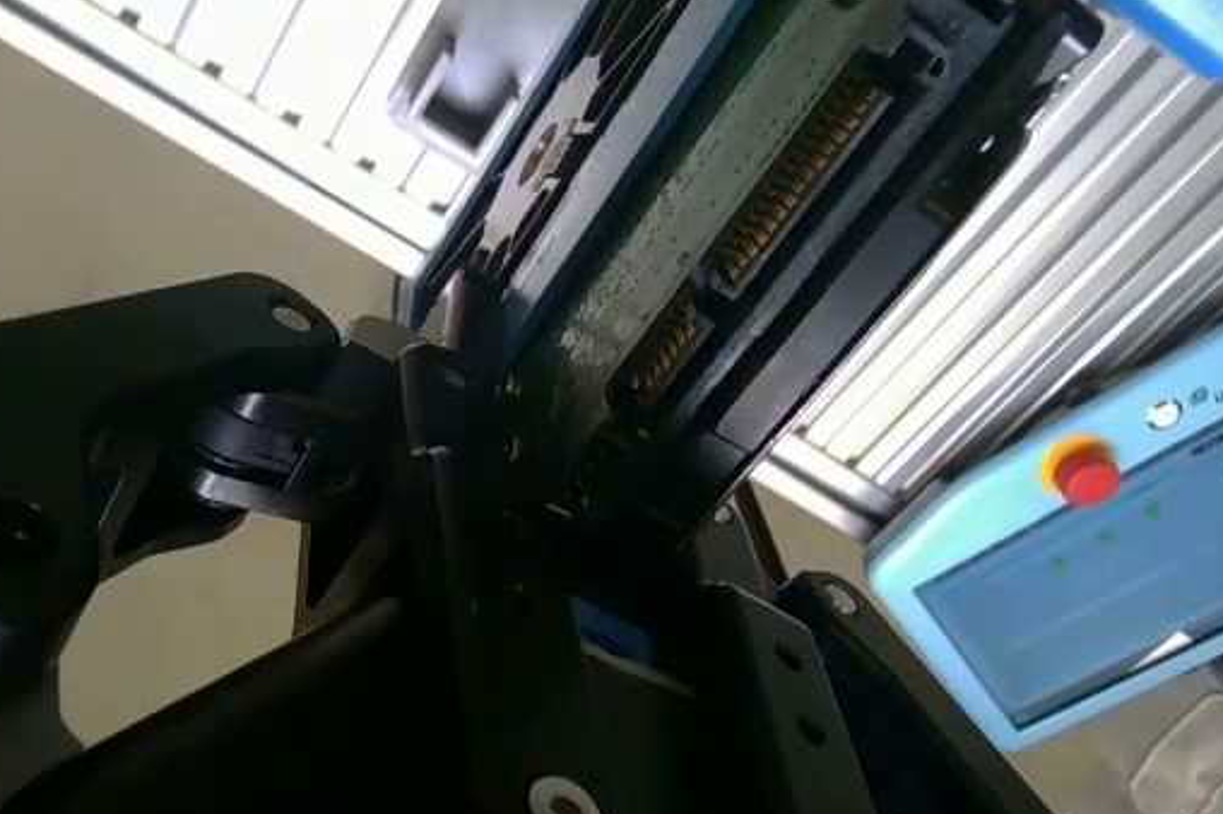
### How much distance separates the camera from the red button? [inches]
Roughly 19.0 inches.

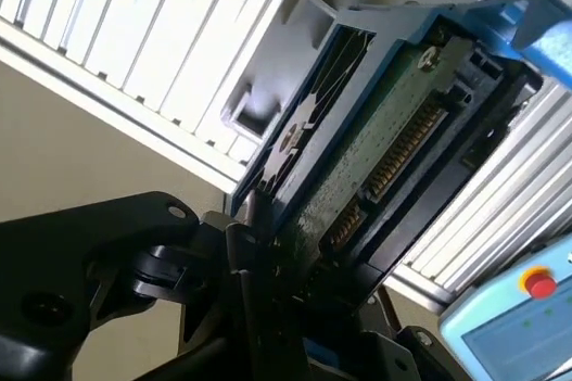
### How much distance separates the camera from the red button? [inches]
Roughly 18.8 inches.

